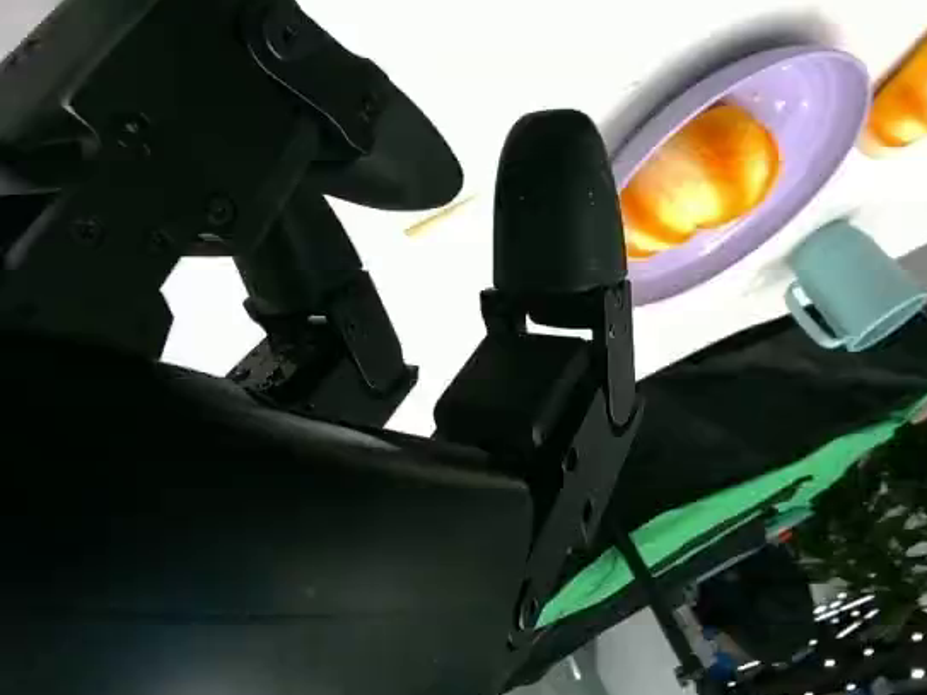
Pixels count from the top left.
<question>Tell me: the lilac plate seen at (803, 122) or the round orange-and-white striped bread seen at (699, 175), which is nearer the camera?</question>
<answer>round orange-and-white striped bread</answer>
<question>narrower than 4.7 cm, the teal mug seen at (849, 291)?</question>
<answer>No</answer>
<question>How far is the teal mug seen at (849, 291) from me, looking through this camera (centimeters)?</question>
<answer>54.9</answer>
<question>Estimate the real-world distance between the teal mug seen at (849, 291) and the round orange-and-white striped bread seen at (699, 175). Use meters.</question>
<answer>0.282</answer>
